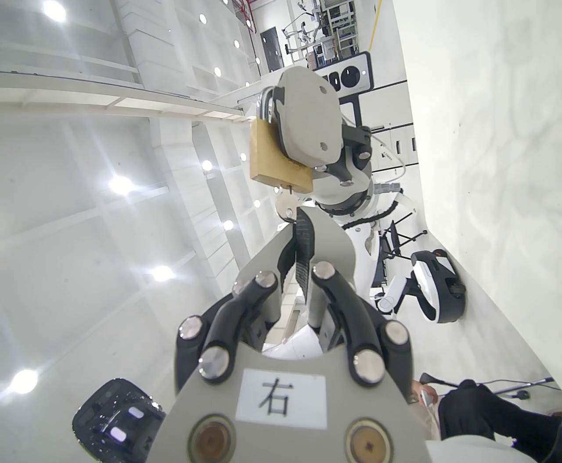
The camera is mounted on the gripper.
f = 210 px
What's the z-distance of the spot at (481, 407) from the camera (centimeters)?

Approximately 74.6 centimeters.

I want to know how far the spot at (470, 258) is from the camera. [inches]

Around 14.0 inches.

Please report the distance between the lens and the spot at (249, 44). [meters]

Depth: 5.307 meters.

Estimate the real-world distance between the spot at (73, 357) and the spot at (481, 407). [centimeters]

About 378.2 centimeters.

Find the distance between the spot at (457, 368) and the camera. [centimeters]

It's 200.3 centimeters away.

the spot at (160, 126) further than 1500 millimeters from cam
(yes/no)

Yes

